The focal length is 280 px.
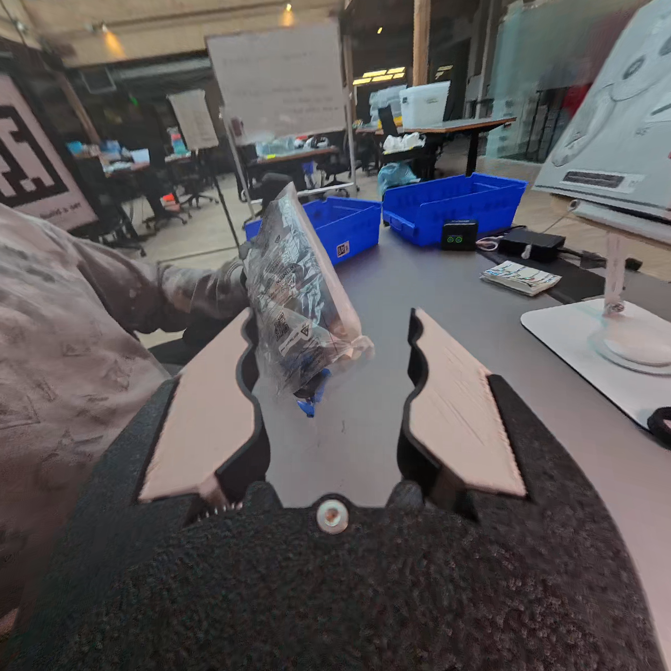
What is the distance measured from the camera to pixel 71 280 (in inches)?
13.19

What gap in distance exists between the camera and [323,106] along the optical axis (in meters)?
2.149

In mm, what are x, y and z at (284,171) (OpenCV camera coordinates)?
(-526, -1701, 2912)

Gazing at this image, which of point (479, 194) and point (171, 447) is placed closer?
point (171, 447)

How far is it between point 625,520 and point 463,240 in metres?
0.555

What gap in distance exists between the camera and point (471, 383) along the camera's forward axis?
3.43 inches

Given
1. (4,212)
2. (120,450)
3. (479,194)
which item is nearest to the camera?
(120,450)

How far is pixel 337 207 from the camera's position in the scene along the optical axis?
0.817 meters

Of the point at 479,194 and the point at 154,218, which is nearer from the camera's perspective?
the point at 479,194

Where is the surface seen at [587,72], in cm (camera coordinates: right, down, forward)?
(324.9, -338.3, 362.2)

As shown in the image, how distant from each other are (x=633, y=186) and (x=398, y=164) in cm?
256.9

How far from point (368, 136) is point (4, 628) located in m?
6.080

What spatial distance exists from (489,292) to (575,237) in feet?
7.819

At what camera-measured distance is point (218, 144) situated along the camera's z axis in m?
2.141

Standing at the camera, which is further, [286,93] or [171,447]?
[286,93]

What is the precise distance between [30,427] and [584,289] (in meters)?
0.718

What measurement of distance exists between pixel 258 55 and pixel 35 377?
2.582 m

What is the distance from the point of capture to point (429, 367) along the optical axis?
3.70 inches

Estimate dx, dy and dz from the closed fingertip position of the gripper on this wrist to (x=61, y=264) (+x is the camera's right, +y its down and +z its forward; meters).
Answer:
(-0.336, -0.073, 0.193)

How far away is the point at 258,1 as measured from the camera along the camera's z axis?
489.1cm

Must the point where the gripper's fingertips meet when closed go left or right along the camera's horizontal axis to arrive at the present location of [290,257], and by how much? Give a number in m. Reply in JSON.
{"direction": "left", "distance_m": 0.035}

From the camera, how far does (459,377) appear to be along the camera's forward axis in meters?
0.089

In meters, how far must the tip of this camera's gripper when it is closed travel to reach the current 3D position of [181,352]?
0.539

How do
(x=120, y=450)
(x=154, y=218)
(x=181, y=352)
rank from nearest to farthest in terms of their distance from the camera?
(x=120, y=450), (x=181, y=352), (x=154, y=218)

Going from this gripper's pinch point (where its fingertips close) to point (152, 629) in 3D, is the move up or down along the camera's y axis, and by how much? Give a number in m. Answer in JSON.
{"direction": "down", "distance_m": 0.056}

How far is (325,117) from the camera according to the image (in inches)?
86.27

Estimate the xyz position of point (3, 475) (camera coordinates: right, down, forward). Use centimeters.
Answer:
(-23.4, 9.9, 19.8)
